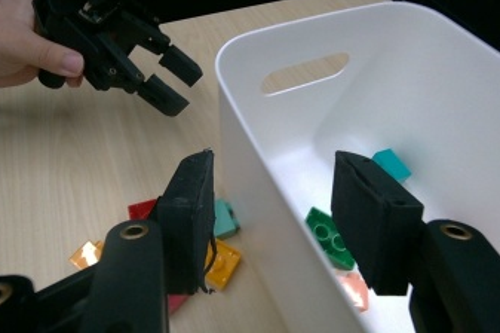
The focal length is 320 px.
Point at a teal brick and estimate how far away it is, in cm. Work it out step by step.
Location: (393, 164)
Opposite edges: (379, 152), (407, 179)
Size in the image = sqrt((407 - 379)^2 + (179 - 152)^2) = 39 px
True size: about 3.3 cm
Distance from the camera = focal length * true size / size in the image = 320 * 3.3 / 39 = 27.1 cm
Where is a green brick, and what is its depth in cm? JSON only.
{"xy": [328, 237], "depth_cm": 25.5}
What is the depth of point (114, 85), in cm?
25.6
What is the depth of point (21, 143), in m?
0.324
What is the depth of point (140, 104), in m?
0.366
